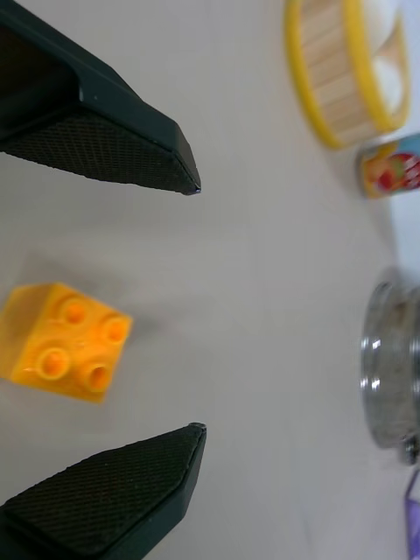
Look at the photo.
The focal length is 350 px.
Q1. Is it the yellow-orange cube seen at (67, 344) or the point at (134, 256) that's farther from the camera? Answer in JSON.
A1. {"result": "point at (134, 256)"}

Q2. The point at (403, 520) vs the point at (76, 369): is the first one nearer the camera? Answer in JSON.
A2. {"result": false}

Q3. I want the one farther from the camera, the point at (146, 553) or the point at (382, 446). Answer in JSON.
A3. {"result": "point at (382, 446)"}

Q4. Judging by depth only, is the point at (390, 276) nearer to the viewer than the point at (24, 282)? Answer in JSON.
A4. {"result": false}

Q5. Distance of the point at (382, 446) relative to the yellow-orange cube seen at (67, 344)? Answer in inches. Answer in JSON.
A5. {"result_in": 17.8}

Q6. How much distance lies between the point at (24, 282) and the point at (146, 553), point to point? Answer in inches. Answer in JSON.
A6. {"result_in": 4.1}

